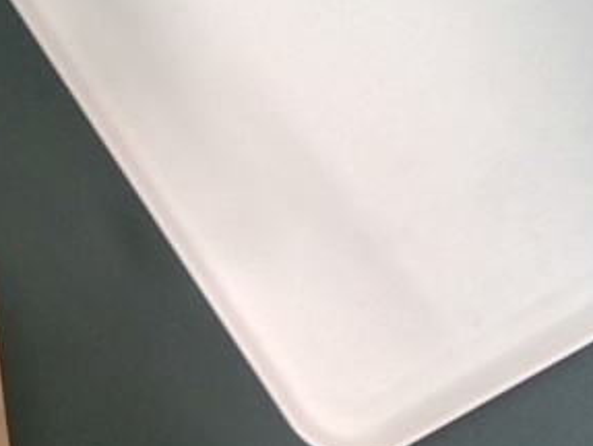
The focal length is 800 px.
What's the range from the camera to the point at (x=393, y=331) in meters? 0.361
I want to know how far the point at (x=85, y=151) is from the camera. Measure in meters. 0.370
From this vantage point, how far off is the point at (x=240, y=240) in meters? 0.363
